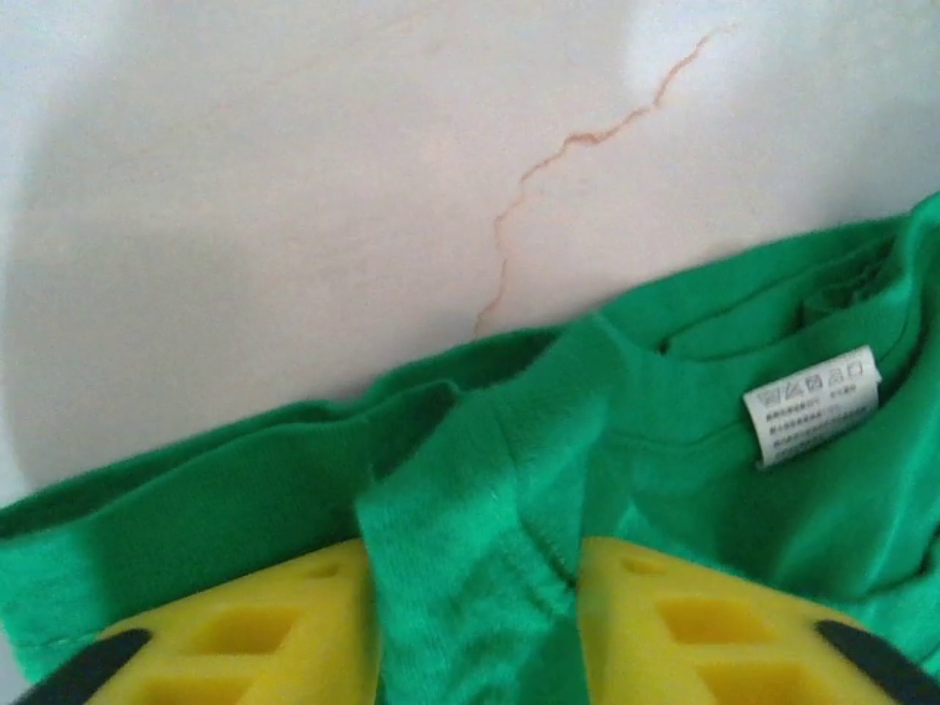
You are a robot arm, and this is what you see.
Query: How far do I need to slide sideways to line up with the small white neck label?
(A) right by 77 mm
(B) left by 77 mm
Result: A
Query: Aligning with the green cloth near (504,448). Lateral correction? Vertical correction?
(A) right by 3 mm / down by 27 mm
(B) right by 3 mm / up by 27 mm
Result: B
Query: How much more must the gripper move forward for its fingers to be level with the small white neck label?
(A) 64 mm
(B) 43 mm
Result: B
